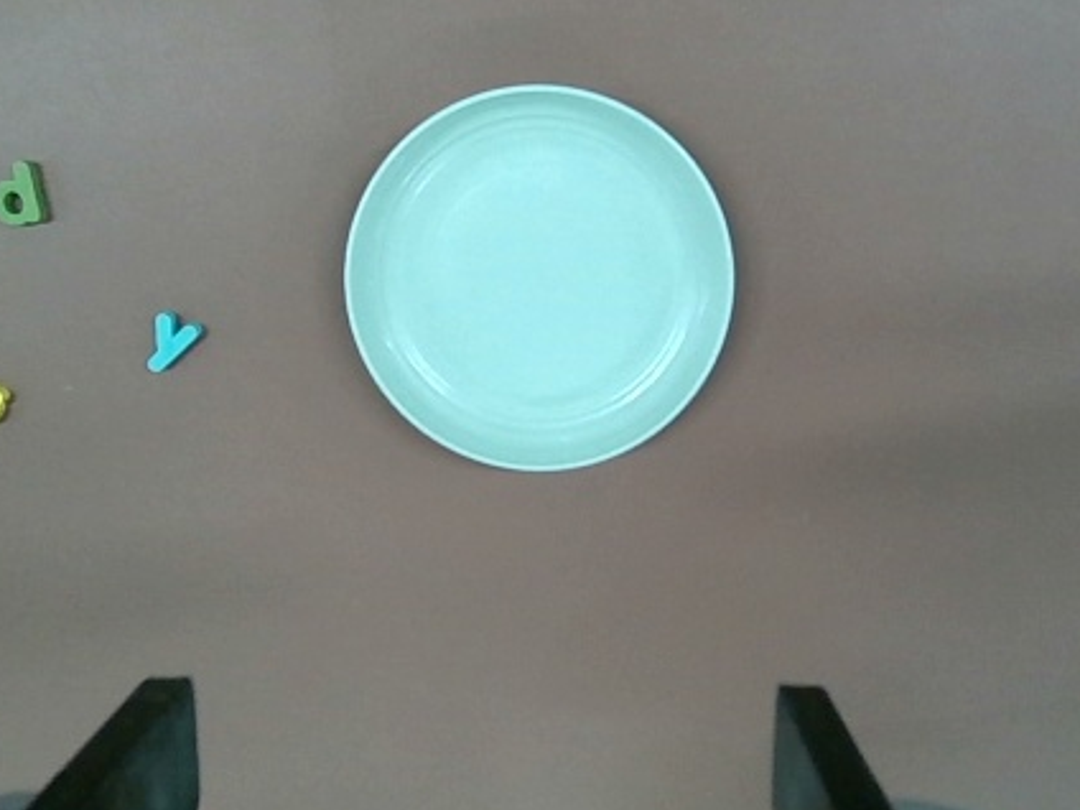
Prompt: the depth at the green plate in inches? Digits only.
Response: 20.6

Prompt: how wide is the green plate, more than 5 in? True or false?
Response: true

